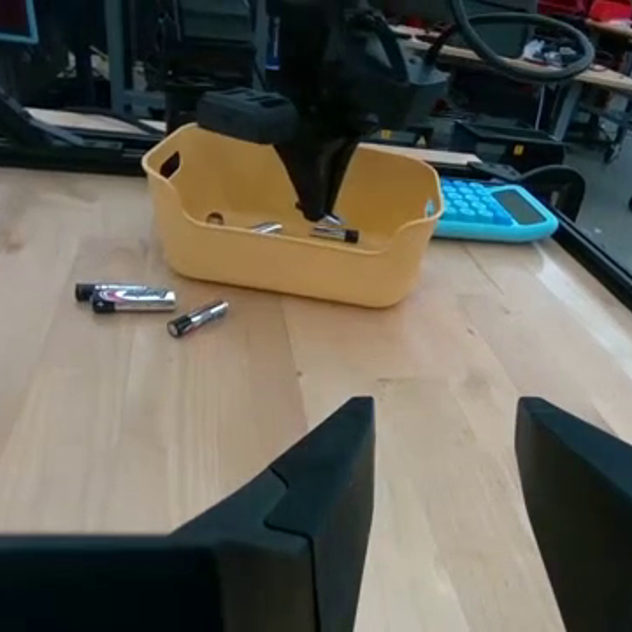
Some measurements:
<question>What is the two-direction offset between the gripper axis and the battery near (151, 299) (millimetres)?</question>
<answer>Left by 168 mm; down by 62 mm</answer>
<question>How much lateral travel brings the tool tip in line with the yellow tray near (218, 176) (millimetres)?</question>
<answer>Left by 161 mm</answer>
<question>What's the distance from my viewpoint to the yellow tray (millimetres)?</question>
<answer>481 mm</answer>
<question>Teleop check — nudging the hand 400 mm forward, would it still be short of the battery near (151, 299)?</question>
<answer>No</answer>
